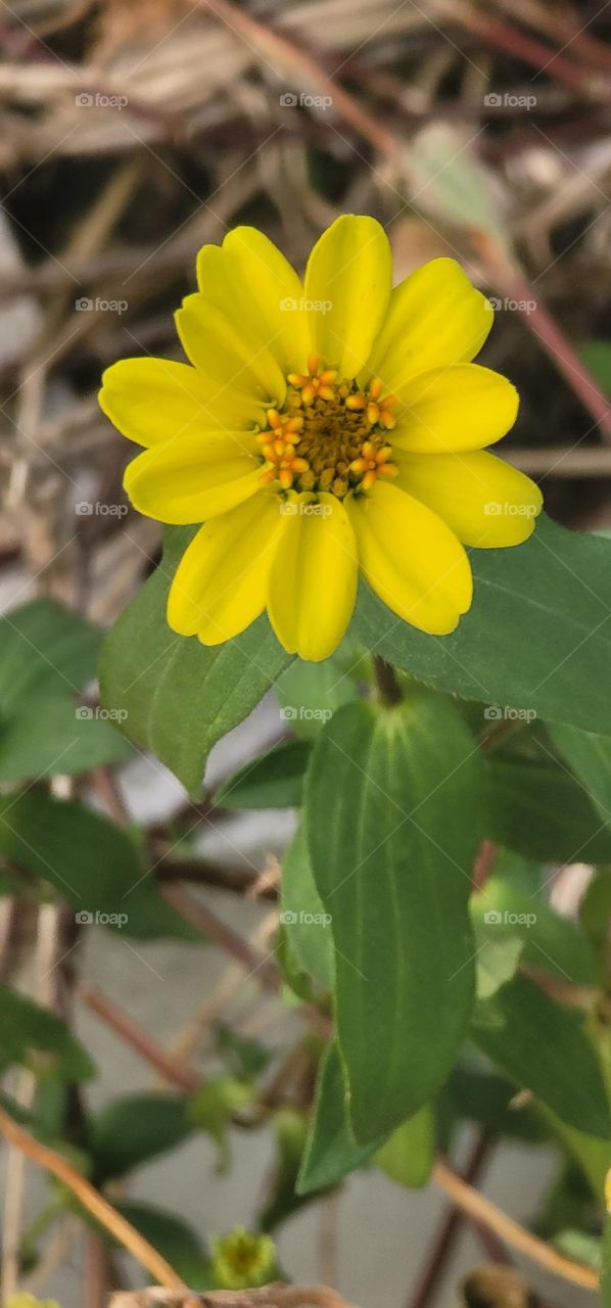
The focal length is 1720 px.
Q: Find the distance between the green leaf near (395, 895) and the camera.
A: It's 17.4 cm away.
Q: how far the flower center near (327, 434) from the green leaf near (395, 895)
A: approx 4.7 cm
Q: How far would I have to move to get from the yellow petal near (313, 577) to the spot at (381, 762) in a straight line?
A: Looks like 2.9 cm.
Q: In this picture, how far from the camera is the yellow petal near (313, 577)?
A: The depth is 15.8 cm.
Q: In three-dimensional space, how far apart are the spot at (405, 314) and the spot at (420, 748)?
A: Close to 4.7 cm.
